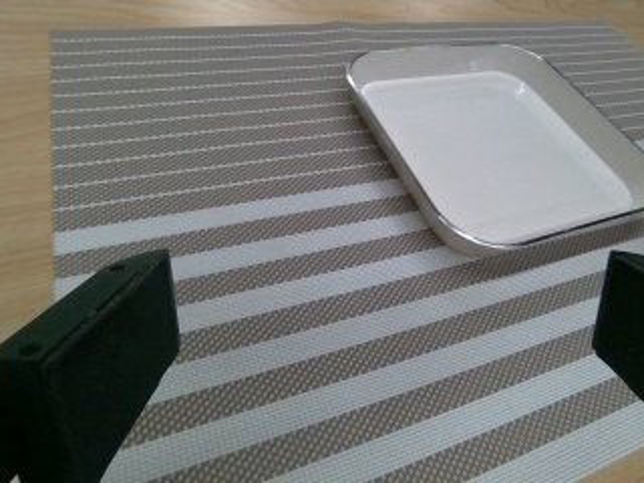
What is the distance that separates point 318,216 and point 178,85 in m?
0.116

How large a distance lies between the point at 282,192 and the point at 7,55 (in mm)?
169

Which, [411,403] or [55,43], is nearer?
[411,403]

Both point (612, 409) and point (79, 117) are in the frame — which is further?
point (79, 117)

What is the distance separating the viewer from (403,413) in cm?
15.6

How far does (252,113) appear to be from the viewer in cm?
24.1

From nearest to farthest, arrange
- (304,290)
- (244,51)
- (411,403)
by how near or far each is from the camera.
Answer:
(411,403)
(304,290)
(244,51)

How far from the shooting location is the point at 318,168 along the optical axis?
0.734ft

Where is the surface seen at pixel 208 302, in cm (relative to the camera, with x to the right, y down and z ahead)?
(-4.4, 2.4, 17.2)

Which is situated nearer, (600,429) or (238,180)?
(600,429)

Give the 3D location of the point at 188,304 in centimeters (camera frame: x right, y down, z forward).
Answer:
(-5.1, 2.4, 17.0)

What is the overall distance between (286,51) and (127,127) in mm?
116

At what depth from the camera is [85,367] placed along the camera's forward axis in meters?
0.064

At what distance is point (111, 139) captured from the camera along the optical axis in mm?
215

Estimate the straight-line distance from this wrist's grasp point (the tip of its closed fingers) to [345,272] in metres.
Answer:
0.076

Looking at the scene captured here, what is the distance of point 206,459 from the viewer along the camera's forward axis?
0.459 feet

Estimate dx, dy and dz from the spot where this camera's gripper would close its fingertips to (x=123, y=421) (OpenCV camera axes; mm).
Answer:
(-49, 22, -39)

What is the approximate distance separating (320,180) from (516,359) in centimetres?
12.1

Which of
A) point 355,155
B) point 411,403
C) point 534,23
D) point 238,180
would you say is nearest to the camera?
point 411,403

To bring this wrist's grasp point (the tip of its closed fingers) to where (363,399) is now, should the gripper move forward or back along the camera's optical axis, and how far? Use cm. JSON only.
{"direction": "forward", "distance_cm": 4.4}

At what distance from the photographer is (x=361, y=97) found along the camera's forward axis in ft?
0.772

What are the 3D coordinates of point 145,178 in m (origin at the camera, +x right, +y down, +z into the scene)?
(-0.080, -0.029, 0.204)

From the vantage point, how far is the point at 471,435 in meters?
0.155

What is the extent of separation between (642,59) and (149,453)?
1.485 feet

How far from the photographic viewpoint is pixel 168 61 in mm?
257

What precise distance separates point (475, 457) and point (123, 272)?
134 mm

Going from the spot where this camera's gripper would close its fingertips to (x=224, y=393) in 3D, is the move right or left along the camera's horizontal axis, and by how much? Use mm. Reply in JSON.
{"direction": "left", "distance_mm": 49}
